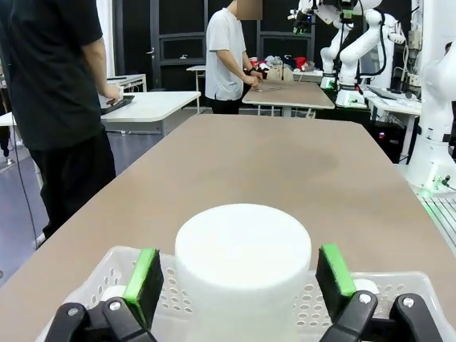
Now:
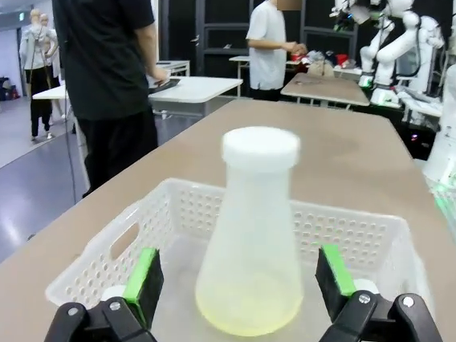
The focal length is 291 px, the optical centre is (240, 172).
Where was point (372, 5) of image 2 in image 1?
[344, 2]
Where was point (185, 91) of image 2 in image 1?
[141, 109]
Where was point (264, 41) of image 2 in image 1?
[221, 49]
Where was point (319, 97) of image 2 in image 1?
[281, 103]
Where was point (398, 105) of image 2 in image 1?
[364, 105]
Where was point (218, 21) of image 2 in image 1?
[173, 31]
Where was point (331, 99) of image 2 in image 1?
[294, 104]
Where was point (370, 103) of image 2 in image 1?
[335, 105]
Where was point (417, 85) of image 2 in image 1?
[379, 82]
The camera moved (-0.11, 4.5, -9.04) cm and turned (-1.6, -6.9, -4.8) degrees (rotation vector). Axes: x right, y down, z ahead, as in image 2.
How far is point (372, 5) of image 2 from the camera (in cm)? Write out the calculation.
Match in image 1: (344, 2)
Lens distortion: too large to triangulate
Depth: about 62.6 cm
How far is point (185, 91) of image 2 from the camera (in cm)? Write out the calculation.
Match in image 1: (141, 109)
Lens distortion: too large to triangulate
Depth: about 127.7 cm
